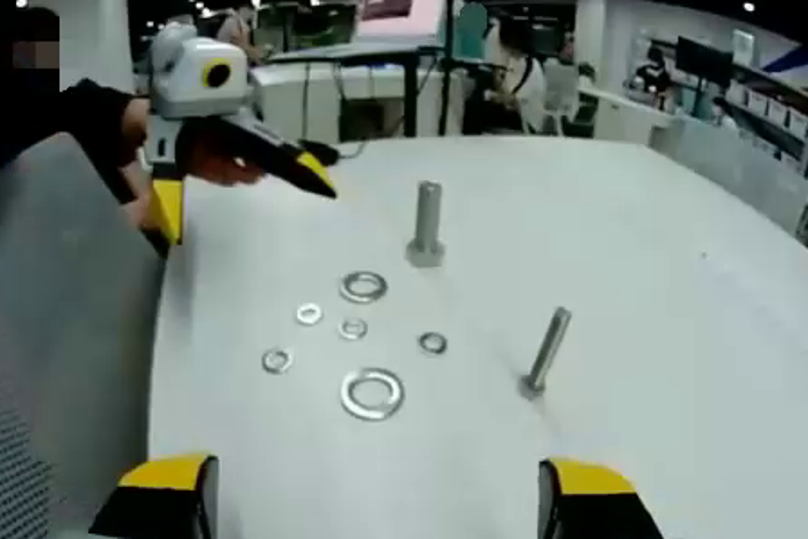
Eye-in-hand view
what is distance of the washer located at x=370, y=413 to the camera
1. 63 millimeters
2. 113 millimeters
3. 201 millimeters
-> 3
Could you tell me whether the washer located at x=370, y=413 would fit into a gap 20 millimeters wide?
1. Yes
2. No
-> 2
